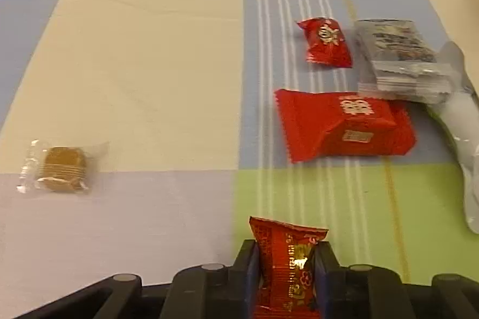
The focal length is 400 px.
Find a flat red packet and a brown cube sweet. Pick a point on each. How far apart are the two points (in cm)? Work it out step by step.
Flat red packet: at (342, 125), depth ≈ 18.8 cm
Brown cube sweet: at (58, 163), depth ≈ 18.0 cm
Offset across the image ≈ 14.2 cm
Depth offset = 18.8 - 18.0 = 0.8 cm
Total distance = √(offset across the image² + depth offset²) = √(14.2² + 0.8²) = 14.2 cm
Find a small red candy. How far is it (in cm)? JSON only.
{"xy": [324, 41], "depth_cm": 23.3}
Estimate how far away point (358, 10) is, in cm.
27.7
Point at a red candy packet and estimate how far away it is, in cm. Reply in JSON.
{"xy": [288, 272], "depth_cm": 14.4}
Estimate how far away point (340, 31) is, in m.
0.24
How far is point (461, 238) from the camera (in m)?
0.19
